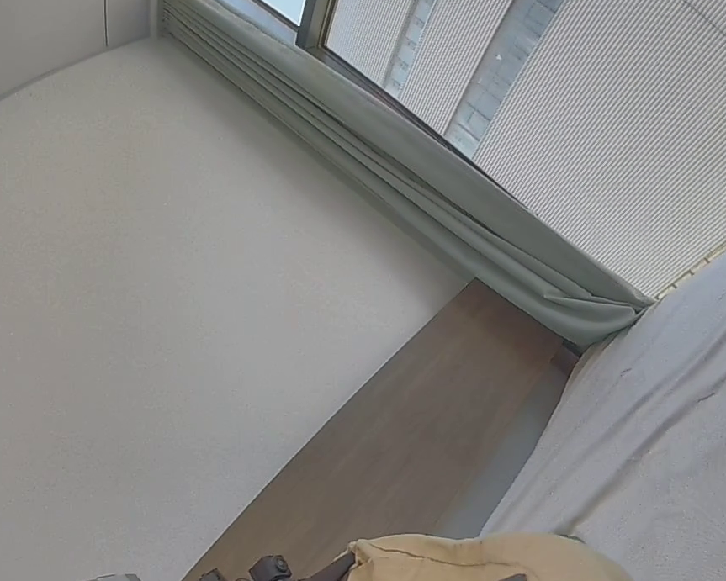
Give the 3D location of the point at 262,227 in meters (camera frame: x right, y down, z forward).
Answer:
(-0.348, -0.214, 1.563)

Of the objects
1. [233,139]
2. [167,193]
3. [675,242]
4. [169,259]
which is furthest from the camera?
[233,139]

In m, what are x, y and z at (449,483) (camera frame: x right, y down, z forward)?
(0.208, 0.512, 1.083)

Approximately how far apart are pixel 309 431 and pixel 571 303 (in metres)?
0.85

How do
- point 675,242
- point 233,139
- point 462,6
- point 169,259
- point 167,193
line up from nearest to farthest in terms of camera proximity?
point 675,242 → point 462,6 → point 169,259 → point 167,193 → point 233,139

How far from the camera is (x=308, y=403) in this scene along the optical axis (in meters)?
1.22

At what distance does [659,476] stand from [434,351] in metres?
0.87

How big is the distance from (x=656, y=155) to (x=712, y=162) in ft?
0.52

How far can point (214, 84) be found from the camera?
200.5 cm

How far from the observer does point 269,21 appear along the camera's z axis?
1.82m

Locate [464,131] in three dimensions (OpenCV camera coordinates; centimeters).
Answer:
(31.6, -54.2, 143.5)

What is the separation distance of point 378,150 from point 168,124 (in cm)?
92.2

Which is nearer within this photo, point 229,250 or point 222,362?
point 222,362

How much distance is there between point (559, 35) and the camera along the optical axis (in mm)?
1063

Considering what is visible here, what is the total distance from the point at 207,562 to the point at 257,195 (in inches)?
46.38

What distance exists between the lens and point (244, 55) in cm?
175.9

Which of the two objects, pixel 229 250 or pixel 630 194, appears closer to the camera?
pixel 630 194

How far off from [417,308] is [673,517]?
3.651ft

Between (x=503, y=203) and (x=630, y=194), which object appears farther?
(x=503, y=203)

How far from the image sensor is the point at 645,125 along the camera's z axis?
993mm

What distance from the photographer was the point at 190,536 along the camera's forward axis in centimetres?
97.7

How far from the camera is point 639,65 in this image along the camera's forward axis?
0.94m

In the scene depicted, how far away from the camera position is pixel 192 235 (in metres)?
1.50
